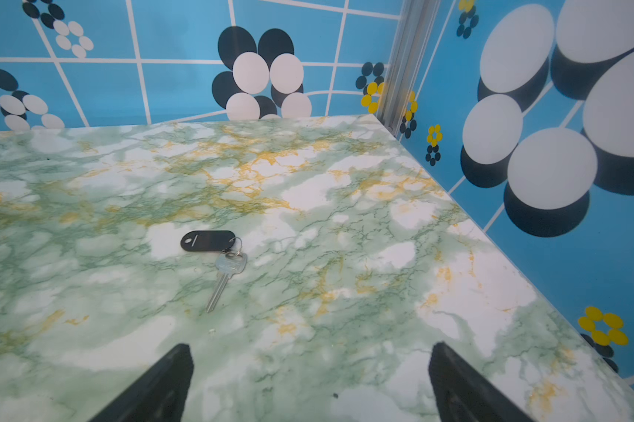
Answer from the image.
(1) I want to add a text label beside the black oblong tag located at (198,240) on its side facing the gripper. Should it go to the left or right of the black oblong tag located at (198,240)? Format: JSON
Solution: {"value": "right"}
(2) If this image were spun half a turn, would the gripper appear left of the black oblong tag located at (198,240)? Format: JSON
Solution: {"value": "yes"}
